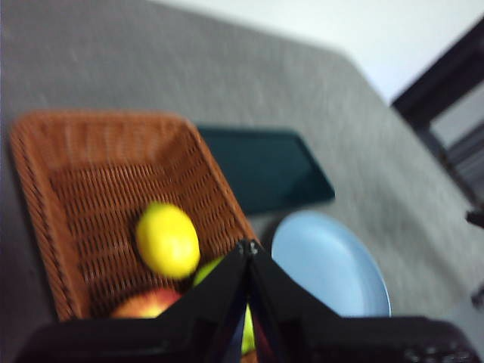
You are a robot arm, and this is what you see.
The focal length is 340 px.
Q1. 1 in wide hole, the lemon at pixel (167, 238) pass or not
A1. No.

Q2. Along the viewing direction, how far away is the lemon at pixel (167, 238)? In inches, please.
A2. Roughly 12.3 in.

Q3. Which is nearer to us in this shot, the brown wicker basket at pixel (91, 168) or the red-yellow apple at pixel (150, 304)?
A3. The red-yellow apple.

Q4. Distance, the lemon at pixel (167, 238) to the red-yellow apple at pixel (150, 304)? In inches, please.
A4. Roughly 2.7 in.

